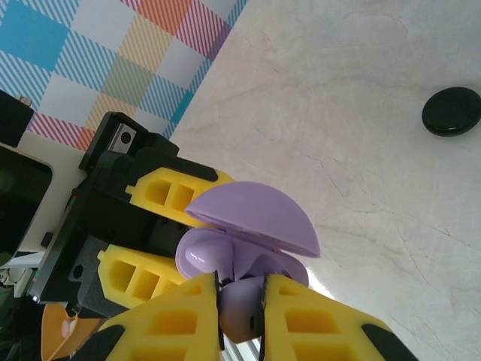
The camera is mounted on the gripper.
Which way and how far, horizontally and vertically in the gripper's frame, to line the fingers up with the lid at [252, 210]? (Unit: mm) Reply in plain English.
Aligning the claw with the lid at [252, 210] in the gripper frame takes 3 millimeters right and 24 millimeters up.
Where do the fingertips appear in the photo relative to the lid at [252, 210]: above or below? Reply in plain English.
In the photo, the fingertips are below the lid at [252, 210].
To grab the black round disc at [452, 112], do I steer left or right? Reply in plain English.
Measured against the claw, the black round disc at [452, 112] lies right.
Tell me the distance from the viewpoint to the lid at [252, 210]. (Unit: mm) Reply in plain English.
The range from the camera to the lid at [252, 210] is 92 millimeters.
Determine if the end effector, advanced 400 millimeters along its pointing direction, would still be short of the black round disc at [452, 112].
no
